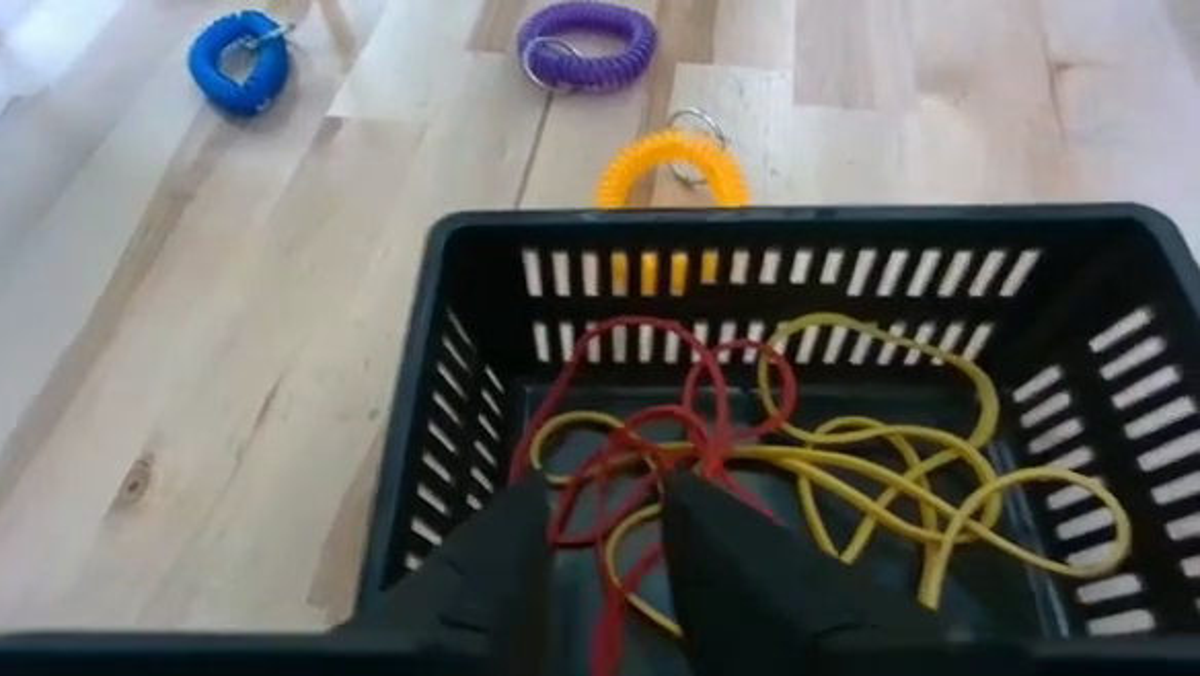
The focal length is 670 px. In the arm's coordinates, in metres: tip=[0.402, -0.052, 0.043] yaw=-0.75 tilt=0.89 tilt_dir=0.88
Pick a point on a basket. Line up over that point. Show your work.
Basket: pixel (1051, 288)
Where the gripper would land: (608, 577)
Error right in the picture ~ 0.103 m
Error up in the picture ~ 0.055 m
Picture right, in the arm's axes = (cos(yaw), sin(yaw)) = (cos(-0.75), sin(-0.75)) = (0.732, -0.682)
Picture up, in the arm's axes = (-sin(yaw), cos(yaw)) = (0.682, 0.732)
Move = error right * picture right + error up * picture up = 0.103 * (0.732, -0.682) + 0.055 * (0.682, 0.732) = (0.113, -0.030) m
New position = tip + move = (0.402, -0.052) + (0.113, -0.030) = (0.515, -0.082) m
Distance to move = sqrt(0.113**2 + (-0.030)**2) = 0.117 m
Lined up to begin with (within 0.02 m)? 0.117 >= 0.02, so no
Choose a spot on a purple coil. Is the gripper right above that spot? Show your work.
Purple coil: pixel (564, 70)
Where the gripper would land: (608, 577)
Error right in the picture ~ -0.009 m
Error up in the picture ~ 0.194 m
Picture right, in the arm's axes = (cos(yaw), sin(yaw)) = (cos(-0.75), sin(-0.75)) = (0.732, -0.682)
Picture up, in the arm's axes = (-sin(yaw), cos(yaw)) = (0.682, 0.732)
Move = error right * picture right + error up * picture up = -0.009 * (0.732, -0.682) + 0.194 * (0.682, 0.732) = (0.126, 0.148) m
New position = tip + move = (0.402, -0.052) + (0.126, 0.148) = (0.528, 0.096) m
Distance to move = sqrt(0.126**2 + 0.148**2) = 0.194 m
Lined up (within 0.02 m)? 0.194 >= 0.02, so no
